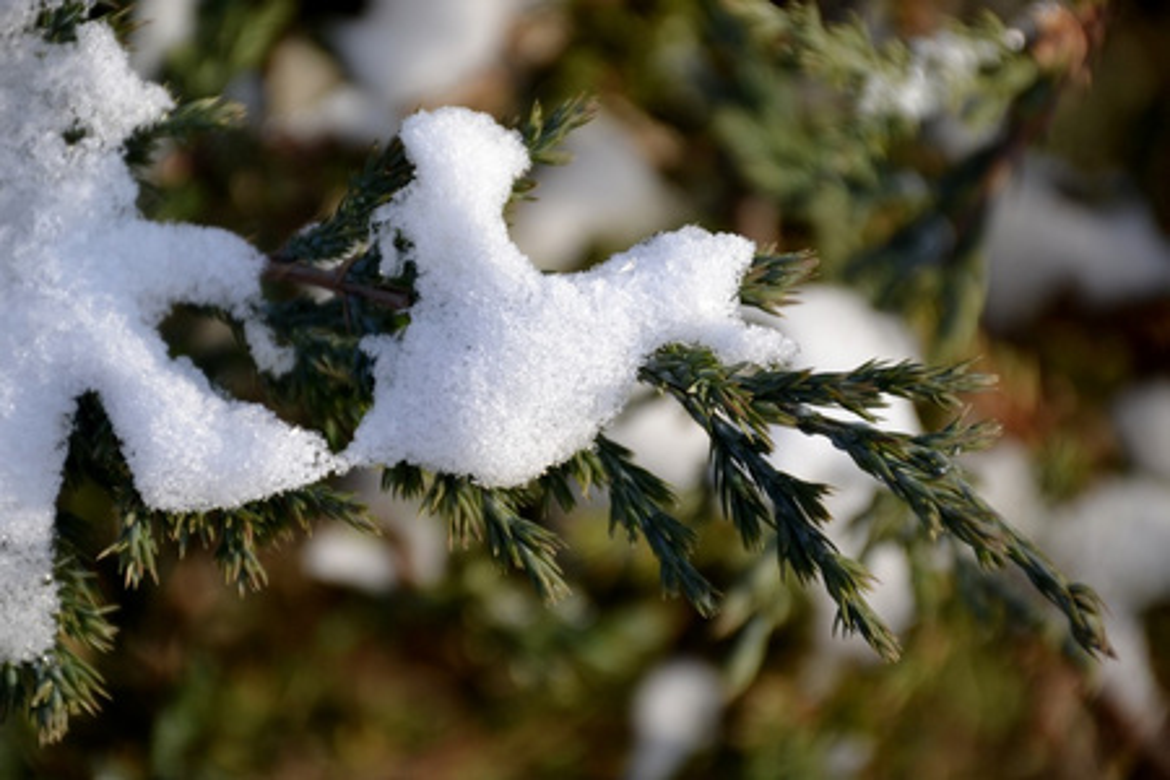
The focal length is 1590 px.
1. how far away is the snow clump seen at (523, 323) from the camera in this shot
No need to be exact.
26 centimetres.
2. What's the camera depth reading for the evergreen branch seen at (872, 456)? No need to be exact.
25 centimetres.
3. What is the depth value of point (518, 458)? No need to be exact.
26 centimetres.
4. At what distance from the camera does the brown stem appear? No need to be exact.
28 centimetres.
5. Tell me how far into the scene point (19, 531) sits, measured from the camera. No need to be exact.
27 centimetres.
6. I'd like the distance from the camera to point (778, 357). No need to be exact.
27 centimetres.
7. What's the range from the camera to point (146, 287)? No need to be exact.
28 centimetres.
